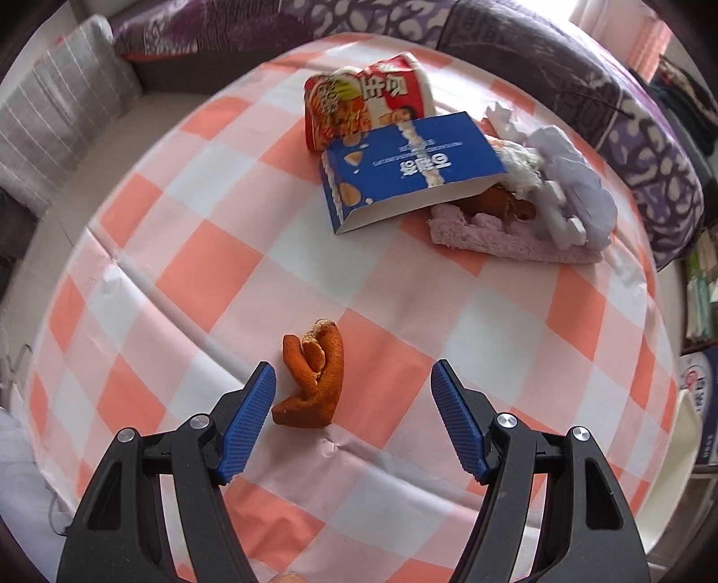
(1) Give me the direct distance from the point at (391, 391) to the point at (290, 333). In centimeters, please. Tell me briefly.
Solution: Looks like 6.0 centimetres.
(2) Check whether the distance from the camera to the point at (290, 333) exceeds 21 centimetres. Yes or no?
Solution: no
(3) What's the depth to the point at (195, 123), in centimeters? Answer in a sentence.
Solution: The point at (195, 123) sits about 18.6 centimetres away.
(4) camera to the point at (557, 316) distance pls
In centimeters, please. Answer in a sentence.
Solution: The camera is 14.5 centimetres from the point at (557, 316).
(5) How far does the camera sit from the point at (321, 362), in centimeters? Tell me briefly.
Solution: Roughly 11.7 centimetres from the viewpoint.
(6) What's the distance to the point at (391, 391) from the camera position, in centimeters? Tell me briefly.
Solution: Maybe 13.3 centimetres.
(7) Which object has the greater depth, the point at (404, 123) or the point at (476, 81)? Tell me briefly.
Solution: Looks like the point at (476, 81).
